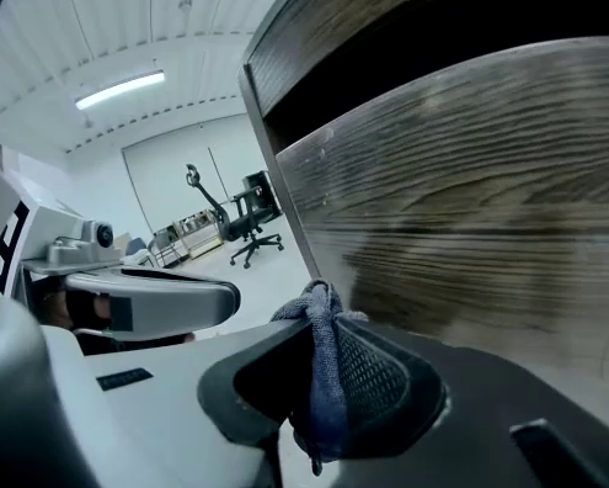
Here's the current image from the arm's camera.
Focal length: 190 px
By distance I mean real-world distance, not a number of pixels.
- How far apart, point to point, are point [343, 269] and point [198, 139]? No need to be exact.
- Roughly 14 ft.
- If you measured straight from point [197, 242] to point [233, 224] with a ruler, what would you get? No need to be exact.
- The distance is about 7 ft.
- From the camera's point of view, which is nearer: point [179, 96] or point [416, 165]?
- Point [416, 165] is closer to the camera.
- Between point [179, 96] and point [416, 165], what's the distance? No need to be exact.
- Roughly 14 ft in a straight line.
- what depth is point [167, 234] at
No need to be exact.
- I'd say 11 ft.
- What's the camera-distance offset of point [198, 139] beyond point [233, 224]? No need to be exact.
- It's 5 ft farther away.
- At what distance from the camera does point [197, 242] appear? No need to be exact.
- 11 ft, roughly.
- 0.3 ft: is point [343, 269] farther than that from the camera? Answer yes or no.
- yes
